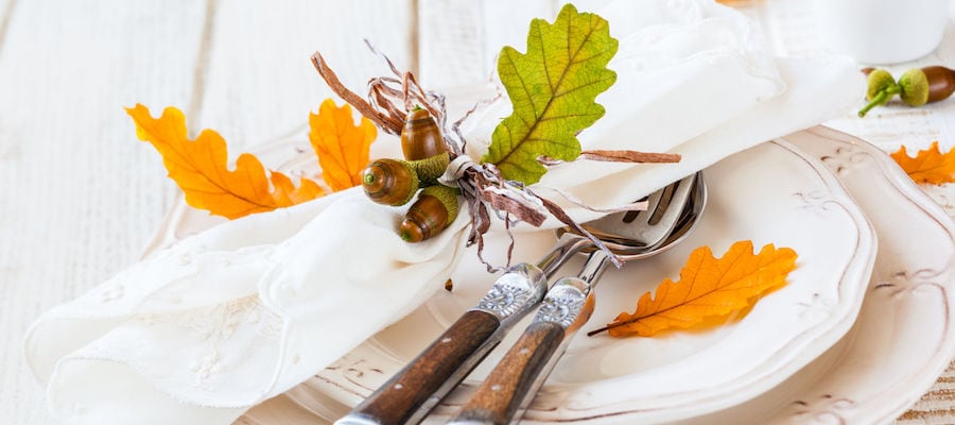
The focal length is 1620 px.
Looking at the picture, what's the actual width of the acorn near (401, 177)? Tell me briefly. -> Something like 13 mm.
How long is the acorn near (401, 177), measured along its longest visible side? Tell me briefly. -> 27 mm, roughly.
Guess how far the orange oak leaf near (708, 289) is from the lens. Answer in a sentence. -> It's about 517 mm away.
